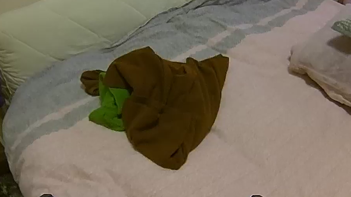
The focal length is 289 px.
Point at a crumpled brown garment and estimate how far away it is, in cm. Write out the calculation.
Pixel: (171, 104)
Edge pixels: (100, 102), (217, 114)
Size in pixels = √((217 - 100)² + (114 - 102)²) = 118 px
Real size ≈ 30.7 cm
Distance = focal length · real size / size in pixels = 289 · 30.7 / 118 = 75.2 cm
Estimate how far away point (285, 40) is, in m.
0.936
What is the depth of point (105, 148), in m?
0.698
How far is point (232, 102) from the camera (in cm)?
77.1
